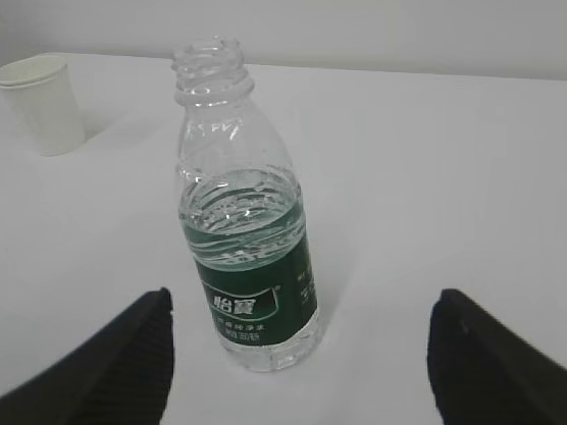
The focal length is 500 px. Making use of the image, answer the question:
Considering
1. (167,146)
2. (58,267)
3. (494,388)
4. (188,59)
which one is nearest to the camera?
(494,388)

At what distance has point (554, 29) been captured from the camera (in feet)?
1.64

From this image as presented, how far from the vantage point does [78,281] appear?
1.216 feet

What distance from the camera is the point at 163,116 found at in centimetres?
58.4

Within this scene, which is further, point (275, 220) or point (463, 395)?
point (275, 220)

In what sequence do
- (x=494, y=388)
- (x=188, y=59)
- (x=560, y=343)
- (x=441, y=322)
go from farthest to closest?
(x=560, y=343) → (x=188, y=59) → (x=441, y=322) → (x=494, y=388)

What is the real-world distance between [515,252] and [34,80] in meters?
0.46

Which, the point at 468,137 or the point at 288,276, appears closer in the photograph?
the point at 288,276

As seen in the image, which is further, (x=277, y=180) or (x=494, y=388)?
(x=277, y=180)

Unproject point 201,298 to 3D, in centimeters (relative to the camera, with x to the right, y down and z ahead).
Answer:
(-5.4, 5.7, 33.5)

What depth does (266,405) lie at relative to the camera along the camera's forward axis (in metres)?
0.26

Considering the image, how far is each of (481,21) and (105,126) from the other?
43.4 cm

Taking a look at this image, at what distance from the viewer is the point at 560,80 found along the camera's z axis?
1.733ft

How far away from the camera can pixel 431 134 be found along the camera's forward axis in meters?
0.46

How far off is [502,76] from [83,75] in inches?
22.62

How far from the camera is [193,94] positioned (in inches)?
7.90

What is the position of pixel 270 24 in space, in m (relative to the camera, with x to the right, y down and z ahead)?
(-0.016, -0.242, 0.643)

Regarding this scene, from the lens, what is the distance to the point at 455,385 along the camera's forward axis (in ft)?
0.34

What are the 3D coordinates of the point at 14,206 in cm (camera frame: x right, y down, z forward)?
(-24.7, -0.6, 47.4)

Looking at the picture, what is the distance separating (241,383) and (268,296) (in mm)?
65

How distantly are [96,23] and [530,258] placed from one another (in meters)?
0.71

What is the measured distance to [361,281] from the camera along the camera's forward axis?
32.2cm

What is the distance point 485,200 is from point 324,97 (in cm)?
24.9
